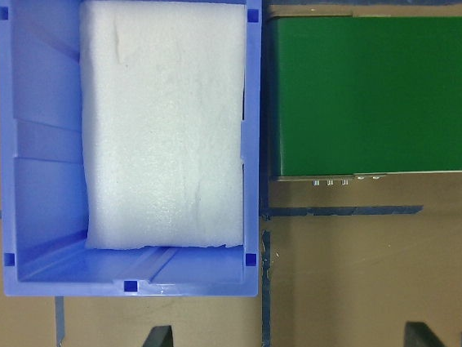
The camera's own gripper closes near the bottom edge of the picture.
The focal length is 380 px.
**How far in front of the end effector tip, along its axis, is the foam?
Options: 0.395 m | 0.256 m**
0.256 m

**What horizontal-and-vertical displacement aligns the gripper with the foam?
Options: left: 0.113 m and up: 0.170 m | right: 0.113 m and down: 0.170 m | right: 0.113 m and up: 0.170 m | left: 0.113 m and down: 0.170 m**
left: 0.113 m and up: 0.170 m

